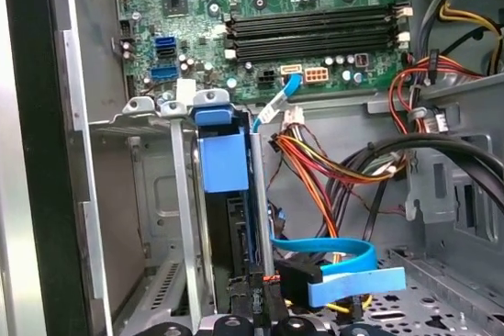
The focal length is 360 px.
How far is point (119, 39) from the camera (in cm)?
30.7
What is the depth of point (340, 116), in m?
0.324
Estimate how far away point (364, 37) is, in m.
0.306
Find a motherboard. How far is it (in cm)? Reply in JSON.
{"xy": [235, 13], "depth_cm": 31.2}
